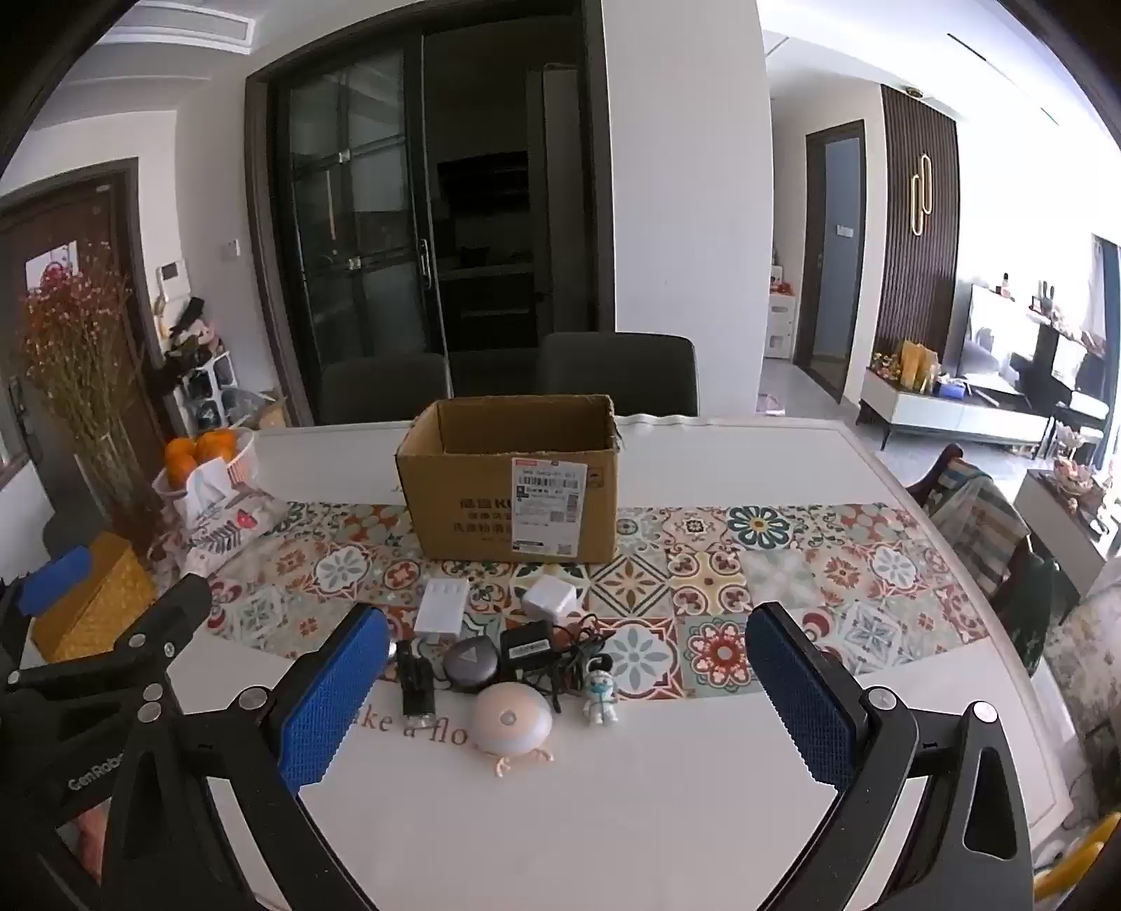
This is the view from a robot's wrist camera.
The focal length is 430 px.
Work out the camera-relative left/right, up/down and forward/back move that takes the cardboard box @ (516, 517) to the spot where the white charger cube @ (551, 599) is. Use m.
0.038 to the right, 0.081 down and 0.032 back
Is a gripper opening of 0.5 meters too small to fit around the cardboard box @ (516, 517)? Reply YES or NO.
NO
